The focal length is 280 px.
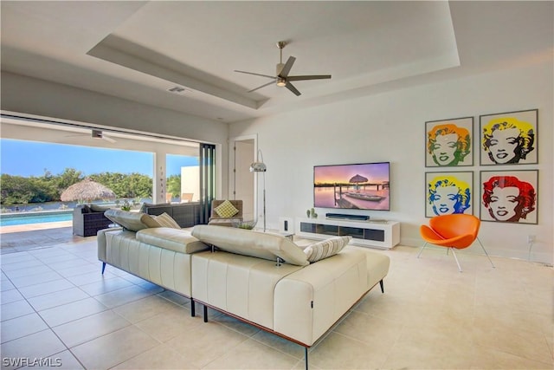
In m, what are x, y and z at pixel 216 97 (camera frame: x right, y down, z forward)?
(-1.16, -1.69, 5.41)

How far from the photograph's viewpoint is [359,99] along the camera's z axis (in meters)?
5.55

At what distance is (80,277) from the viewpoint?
3.49 metres

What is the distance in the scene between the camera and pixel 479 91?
4.42m

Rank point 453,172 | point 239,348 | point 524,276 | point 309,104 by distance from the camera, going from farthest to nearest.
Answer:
1. point 309,104
2. point 453,172
3. point 524,276
4. point 239,348

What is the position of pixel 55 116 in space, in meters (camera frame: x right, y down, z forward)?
(-3.60, -1.11, 4.55)

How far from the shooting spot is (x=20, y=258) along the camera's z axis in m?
4.38

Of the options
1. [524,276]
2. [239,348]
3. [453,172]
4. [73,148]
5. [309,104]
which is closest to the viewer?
[239,348]

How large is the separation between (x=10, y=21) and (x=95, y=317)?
2998 mm

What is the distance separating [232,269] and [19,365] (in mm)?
1473

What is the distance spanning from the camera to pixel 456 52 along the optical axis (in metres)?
3.91

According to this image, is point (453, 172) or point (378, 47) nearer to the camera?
point (378, 47)

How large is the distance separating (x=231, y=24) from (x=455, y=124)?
3810mm

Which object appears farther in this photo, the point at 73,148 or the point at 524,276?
the point at 73,148

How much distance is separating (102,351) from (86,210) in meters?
5.27

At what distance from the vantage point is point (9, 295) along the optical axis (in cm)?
293

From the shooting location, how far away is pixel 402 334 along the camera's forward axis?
7.07 feet

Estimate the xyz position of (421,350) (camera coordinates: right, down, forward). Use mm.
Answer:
(1001, 1148, 1942)

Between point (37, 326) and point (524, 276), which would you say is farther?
point (524, 276)

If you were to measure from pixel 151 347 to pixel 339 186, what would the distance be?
4479 millimetres

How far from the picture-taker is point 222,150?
25.4ft

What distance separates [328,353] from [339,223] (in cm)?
360

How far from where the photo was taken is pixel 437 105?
476cm
